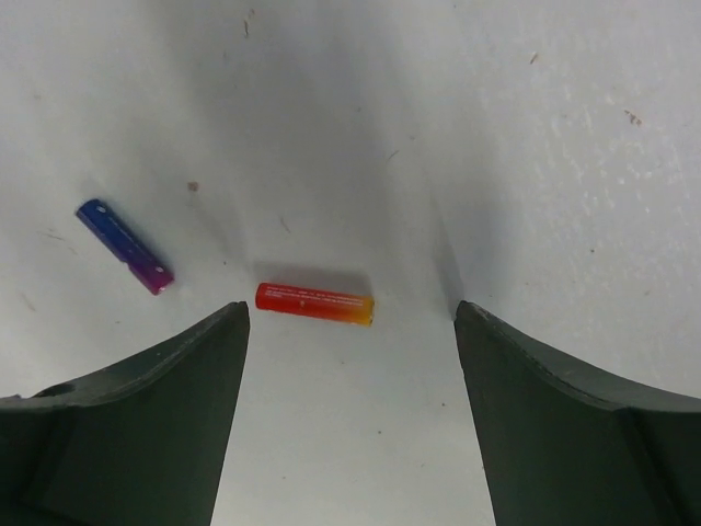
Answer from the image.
Placing cropped thumbnails of the red battery @ 280,298 and the dark blue battery @ 95,214 side by side in their original left-to-right order, which would be at the right end, the dark blue battery @ 95,214 or the red battery @ 280,298?
[A] the red battery [B] the dark blue battery
A

If you cut the photo in half but wanted to keep the dark blue battery @ 95,214, which half would you throw away, left or right?
[A] left [B] right
B

